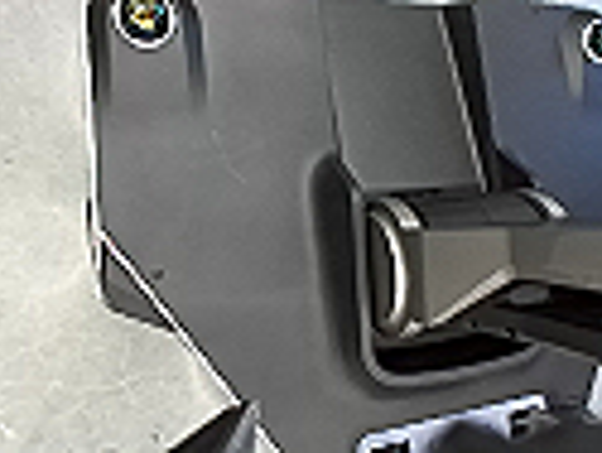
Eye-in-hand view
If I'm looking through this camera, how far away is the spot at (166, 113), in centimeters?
around 40.7 cm
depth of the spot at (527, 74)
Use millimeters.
around 515 mm
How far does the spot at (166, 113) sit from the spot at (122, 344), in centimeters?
around 42.5 cm
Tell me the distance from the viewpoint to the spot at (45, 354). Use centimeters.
around 65.5 cm
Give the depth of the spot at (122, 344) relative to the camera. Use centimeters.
around 68.3 cm
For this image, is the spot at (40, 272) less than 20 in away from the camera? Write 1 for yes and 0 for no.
0
